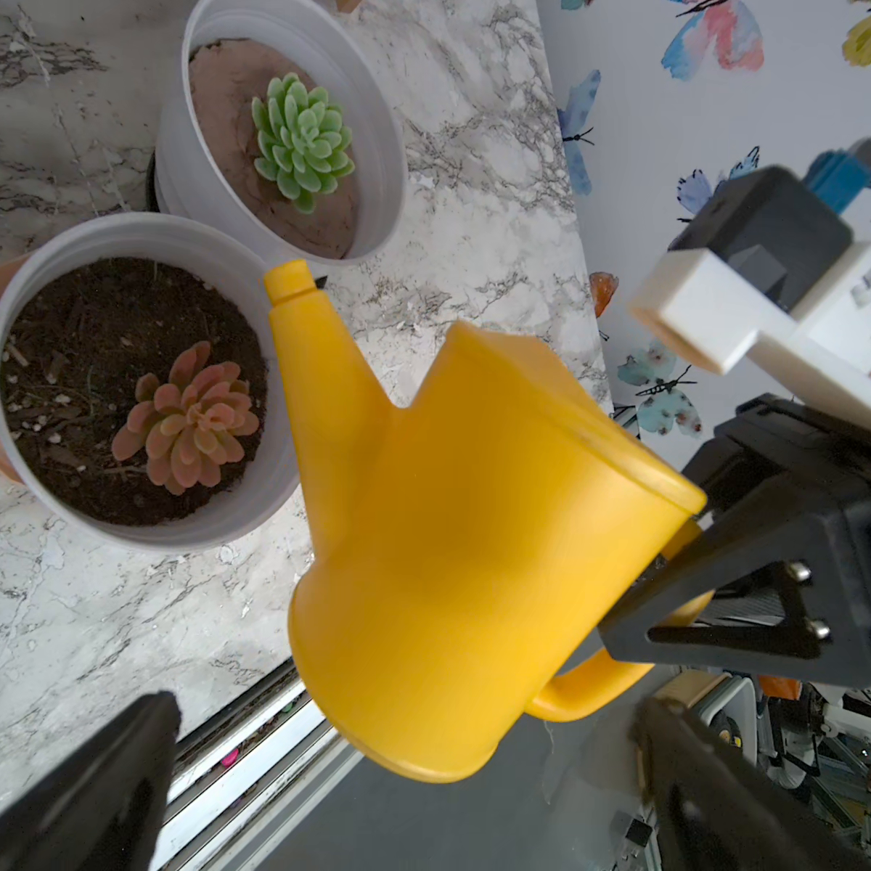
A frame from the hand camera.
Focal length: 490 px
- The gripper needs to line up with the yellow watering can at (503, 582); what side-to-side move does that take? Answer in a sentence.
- The sideways correction needed to align the end effector with the yellow watering can at (503, 582) is 3 cm right.
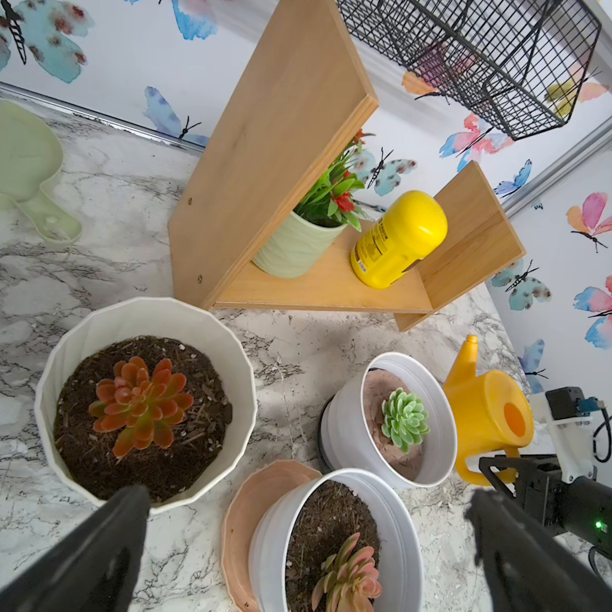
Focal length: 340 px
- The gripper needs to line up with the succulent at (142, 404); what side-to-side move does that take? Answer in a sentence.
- The sideways correction needed to align the end effector with the succulent at (142, 404) is 12 cm left.
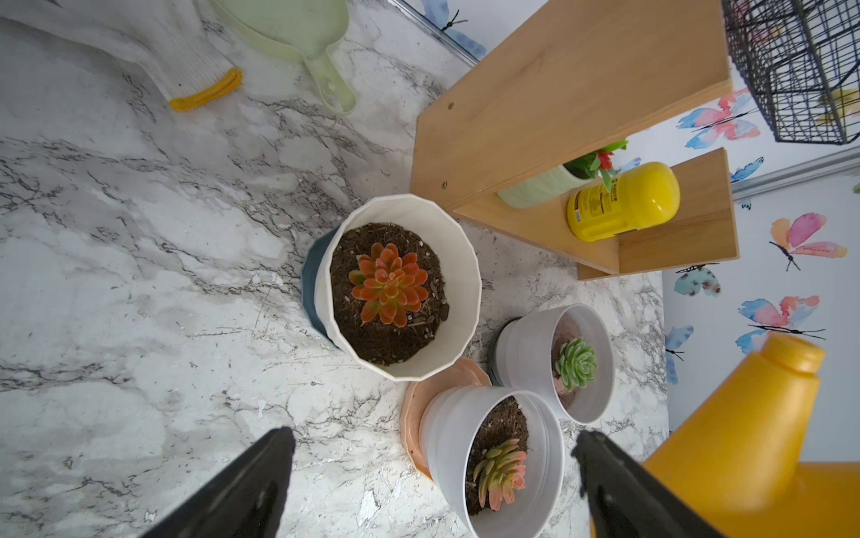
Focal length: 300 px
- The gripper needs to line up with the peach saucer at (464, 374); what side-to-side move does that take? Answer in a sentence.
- The sideways correction needed to align the end effector with the peach saucer at (464, 374) is 4 cm right.
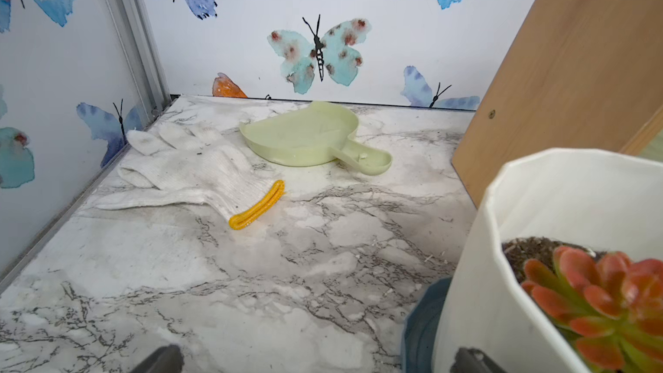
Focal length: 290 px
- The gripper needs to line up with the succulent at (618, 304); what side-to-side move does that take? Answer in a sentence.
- The sideways correction needed to align the end effector with the succulent at (618, 304) is 11 cm right.
